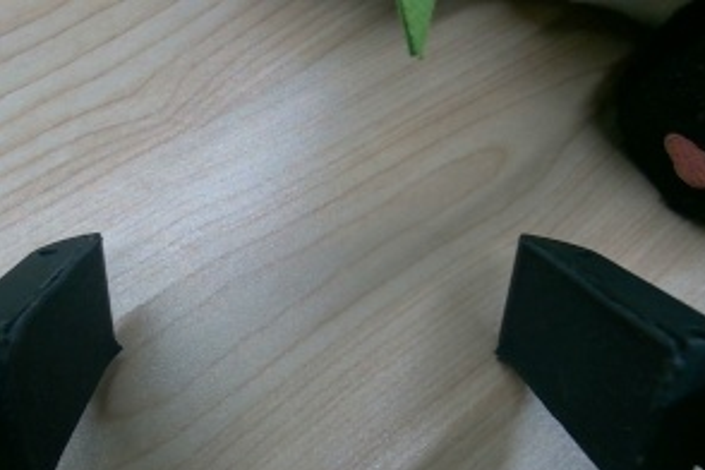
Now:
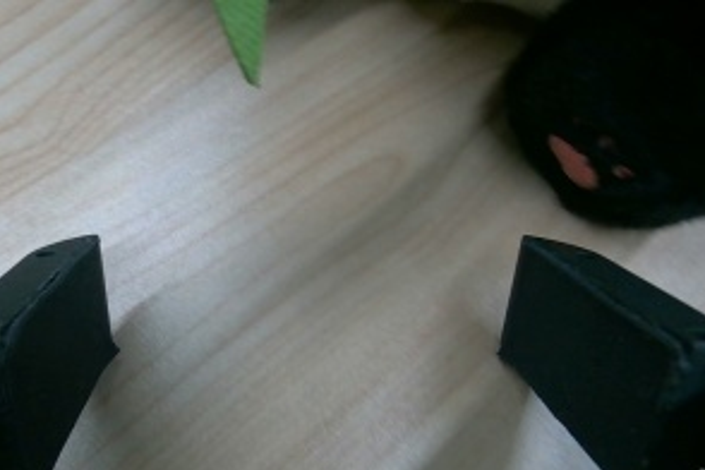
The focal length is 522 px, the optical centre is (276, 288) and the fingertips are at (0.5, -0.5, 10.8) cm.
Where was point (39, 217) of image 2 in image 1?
[156, 182]
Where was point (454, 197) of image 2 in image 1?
[558, 191]
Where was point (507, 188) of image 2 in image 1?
[610, 184]
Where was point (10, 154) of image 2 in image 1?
[127, 122]
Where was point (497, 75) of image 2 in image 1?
[602, 76]
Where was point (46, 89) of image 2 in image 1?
[161, 64]
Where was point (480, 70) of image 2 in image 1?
[585, 71]
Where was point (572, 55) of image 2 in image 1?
out of view
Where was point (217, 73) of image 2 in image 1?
[325, 58]
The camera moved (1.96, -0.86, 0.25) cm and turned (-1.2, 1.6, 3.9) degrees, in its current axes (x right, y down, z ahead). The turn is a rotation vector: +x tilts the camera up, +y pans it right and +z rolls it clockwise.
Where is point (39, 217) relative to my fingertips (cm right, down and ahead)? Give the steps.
Match in image 1: (156, 182)
Lens distortion: small
Corrected for the turn = (156, 182) rotated by (1.2, -1.6, -3.9) degrees = (133, 179)
Disparity in x = 133 − 39 = 94 px
Pixels from centre = 133 − 276 = -143 px
Depth = (focal length × move right − pixels from centre × move ahead) ÷ disparity = (522 × 1.96 − (-143) × 0.25) ÷ 94 = (1023.12 − (-35.75)) ÷ 94 = 1058.87 ÷ 94 = 11.3 cm
Right of the camera = (x − centre x) × depth ÷ focal length = (39 − 276) × 11.3 ÷ 522 = -5.1 cm
Down from the camera = (y − centre y) × depth ÷ focal length = (217 − 288) × 11.3 ÷ 522 = -1.5 cm
From the fingertips = (right, down, depth) − fingertips = (-5.1, -1.5, 11.3) − (0.5, -0.5, 10.8) = (-5.6, -1.0, 0.5) cm
Is that point where the fingertips would close? no
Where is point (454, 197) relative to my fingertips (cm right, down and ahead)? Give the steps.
Match in image 1: (558, 191)
Lens distortion: small
Corrected for the turn = (558, 191) rotated by (1.2, -1.6, -3.9) degrees = (533, 163)
Disparity in x = 533 − 454 = 79 px
Pixels from centre = 533 − 276 = 257 px
Depth = (focal length × move right − pixels from centre × move ahead) ÷ disparity = (522 × 1.96 − 257 × 0.25) ÷ 79 = (1023.12 − 64.25) ÷ 79 = 958.87 ÷ 79 = 12.1 cm
Right of the camera = (x − centre x) × depth ÷ focal length = (454 − 276) × 12.1 ÷ 522 = 4.1 cm
Down from the camera = (y − centre y) × depth ÷ focal length = (197 − 288) × 12.1 ÷ 522 = -2.1 cm
From the fingertips = (right, down, depth) − fingertips = (4.1, -2.1, 12.1) − (0.5, -0.5, 10.8) = (3.6, -1.6, 1.3) cm
Is that point where the fingertips would close? no
